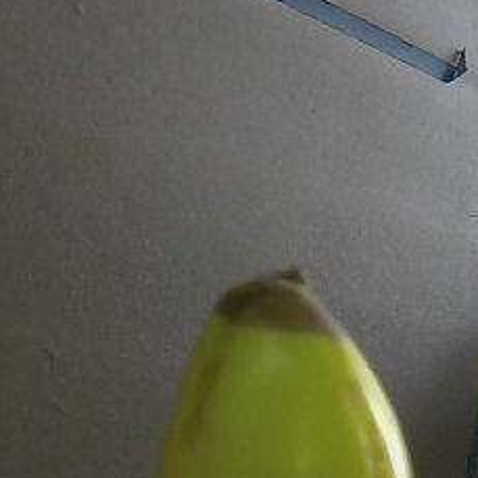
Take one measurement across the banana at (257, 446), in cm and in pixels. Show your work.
Actual span ≈ 3.2 cm
Edges: (163, 446), (403, 446)
Span in the image = 403 − 163 = 240 px
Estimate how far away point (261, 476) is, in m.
0.117
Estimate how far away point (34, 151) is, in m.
0.344
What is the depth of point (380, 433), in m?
0.125
